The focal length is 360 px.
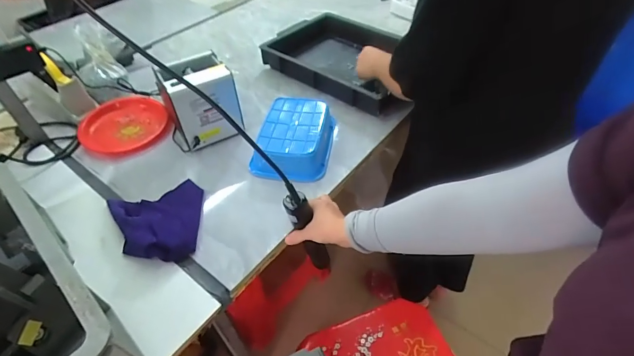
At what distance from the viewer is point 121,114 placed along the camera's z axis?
0.777 metres

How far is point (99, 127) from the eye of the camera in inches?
28.95

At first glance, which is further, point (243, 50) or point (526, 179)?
point (243, 50)

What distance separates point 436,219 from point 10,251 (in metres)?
0.599

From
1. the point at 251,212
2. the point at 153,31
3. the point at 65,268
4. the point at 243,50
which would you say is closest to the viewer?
the point at 65,268

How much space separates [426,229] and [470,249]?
0.055 m

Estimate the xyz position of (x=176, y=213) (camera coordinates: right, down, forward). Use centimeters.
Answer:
(-23.5, 5.9, 60.5)

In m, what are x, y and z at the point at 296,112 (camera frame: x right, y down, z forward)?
(-0.042, -0.133, 0.728)

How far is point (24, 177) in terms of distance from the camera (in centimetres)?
66.7

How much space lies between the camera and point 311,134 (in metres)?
0.699

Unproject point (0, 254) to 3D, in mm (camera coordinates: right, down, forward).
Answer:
(-447, 108, 509)

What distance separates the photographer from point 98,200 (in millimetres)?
641

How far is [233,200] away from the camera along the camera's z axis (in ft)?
2.064

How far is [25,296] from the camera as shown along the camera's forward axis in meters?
0.434

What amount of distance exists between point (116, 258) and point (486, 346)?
1.249 meters

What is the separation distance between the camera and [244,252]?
1.877 ft

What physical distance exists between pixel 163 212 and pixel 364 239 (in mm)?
342

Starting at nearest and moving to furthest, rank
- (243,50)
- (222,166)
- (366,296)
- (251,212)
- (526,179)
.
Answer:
1. (526,179)
2. (251,212)
3. (222,166)
4. (243,50)
5. (366,296)

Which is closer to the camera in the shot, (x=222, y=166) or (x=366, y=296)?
(x=222, y=166)

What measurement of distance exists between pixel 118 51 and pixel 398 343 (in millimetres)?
875

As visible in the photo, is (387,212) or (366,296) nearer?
(387,212)

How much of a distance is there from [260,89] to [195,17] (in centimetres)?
45.4

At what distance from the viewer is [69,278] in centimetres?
42.1
